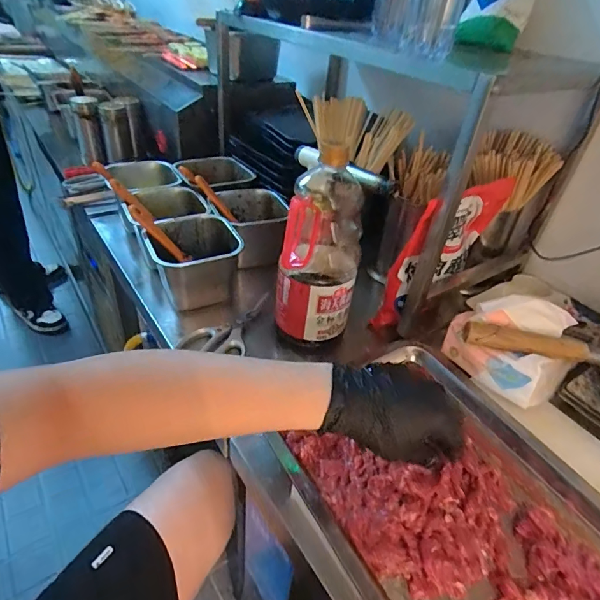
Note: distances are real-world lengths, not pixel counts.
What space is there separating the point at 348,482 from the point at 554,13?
2.187 feet

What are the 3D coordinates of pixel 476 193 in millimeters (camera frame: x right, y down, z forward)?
(232, -140, 550)

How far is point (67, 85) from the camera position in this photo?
123.8 centimetres

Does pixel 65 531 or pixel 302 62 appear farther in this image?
pixel 65 531

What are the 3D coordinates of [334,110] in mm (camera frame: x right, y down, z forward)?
(58, -319, 705)

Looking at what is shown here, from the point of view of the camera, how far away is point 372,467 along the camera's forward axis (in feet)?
1.393

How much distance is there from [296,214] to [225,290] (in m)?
0.217

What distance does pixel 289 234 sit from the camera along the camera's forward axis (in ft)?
1.730

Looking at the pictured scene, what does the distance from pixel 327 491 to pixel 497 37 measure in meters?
0.632

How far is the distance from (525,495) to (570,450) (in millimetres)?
90

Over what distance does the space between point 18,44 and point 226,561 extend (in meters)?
2.582

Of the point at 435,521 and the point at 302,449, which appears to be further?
the point at 302,449

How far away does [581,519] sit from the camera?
415 mm

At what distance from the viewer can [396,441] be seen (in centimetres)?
35.6

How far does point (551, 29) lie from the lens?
0.587 m

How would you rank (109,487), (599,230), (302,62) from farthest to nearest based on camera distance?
(109,487), (302,62), (599,230)

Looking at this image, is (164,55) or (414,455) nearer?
(414,455)

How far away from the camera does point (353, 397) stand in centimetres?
35.0

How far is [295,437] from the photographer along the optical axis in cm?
44.8

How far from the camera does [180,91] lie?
99.0 cm

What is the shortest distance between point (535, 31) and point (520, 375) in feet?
1.590

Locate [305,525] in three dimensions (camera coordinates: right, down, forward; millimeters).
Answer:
(5, 225, 417)

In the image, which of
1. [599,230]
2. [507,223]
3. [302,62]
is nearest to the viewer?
[599,230]
